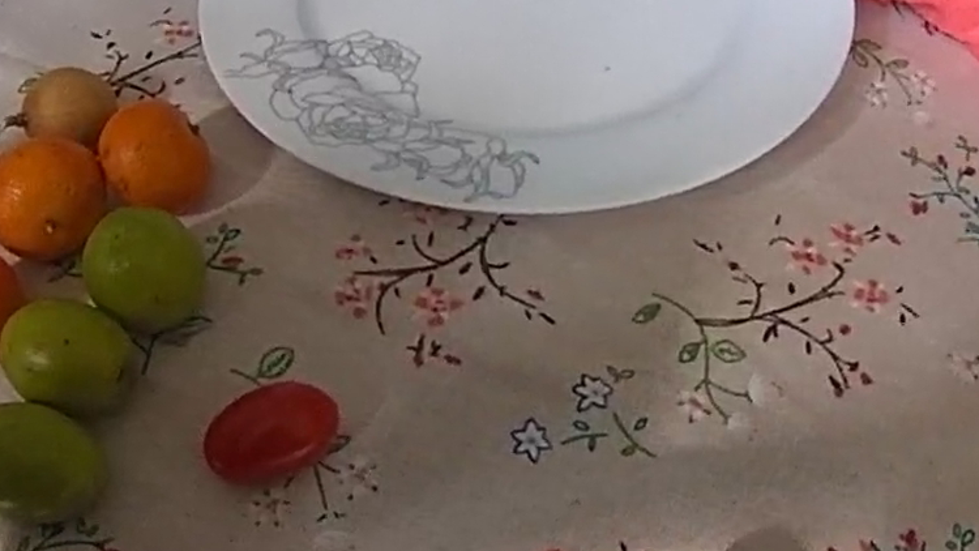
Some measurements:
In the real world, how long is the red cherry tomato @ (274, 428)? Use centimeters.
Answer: Looks like 3.2 centimetres.
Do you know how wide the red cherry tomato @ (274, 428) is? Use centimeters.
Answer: It measures about 2.0 centimetres.
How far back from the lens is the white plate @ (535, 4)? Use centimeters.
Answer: The camera is 28.9 centimetres from the white plate @ (535, 4).
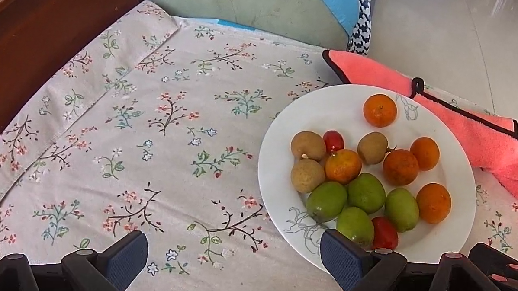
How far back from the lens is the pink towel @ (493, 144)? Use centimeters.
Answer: The camera is 24.3 centimetres from the pink towel @ (493, 144).
